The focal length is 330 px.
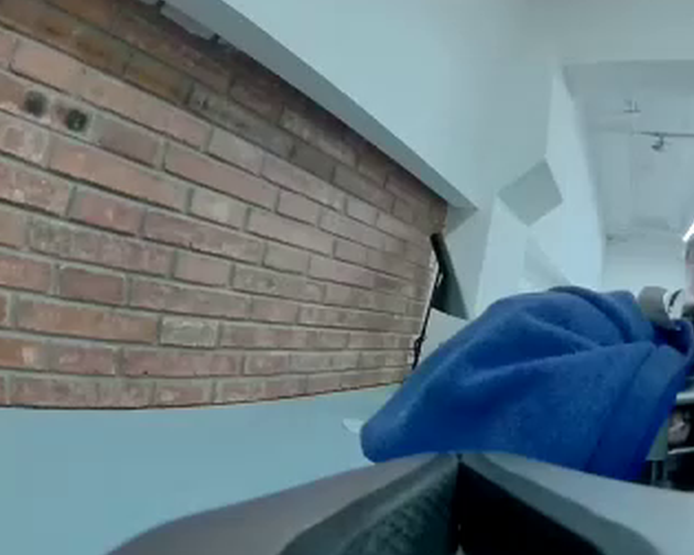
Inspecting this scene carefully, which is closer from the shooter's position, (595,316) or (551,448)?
(551,448)

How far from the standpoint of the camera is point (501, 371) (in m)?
0.12

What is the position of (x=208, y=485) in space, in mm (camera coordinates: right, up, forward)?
(-203, -275, 422)

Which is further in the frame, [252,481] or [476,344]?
[252,481]

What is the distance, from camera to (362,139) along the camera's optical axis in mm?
874

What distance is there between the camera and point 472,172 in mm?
1034

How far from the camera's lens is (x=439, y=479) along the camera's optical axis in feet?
0.29

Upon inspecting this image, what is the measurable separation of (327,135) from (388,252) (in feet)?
1.26

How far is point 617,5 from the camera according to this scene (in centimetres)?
93.2

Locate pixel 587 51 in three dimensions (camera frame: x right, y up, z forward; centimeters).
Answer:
(94.4, 100.5, 100.8)

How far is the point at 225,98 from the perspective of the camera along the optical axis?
623mm

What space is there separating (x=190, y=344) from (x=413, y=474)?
2.128 ft

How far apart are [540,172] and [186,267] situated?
44.31 inches

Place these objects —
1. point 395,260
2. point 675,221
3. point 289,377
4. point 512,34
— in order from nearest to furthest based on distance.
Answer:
point 289,377
point 395,260
point 512,34
point 675,221

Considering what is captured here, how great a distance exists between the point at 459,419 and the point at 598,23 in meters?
1.82

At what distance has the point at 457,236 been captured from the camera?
116.0 centimetres

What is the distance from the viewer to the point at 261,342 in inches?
29.63

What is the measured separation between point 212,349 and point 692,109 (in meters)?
3.88

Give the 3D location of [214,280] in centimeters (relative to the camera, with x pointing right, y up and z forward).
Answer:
(-25.8, -0.6, 66.9)

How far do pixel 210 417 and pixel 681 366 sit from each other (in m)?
0.71

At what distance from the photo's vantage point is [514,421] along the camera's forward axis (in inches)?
4.33

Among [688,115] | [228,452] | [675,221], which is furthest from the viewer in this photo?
[675,221]
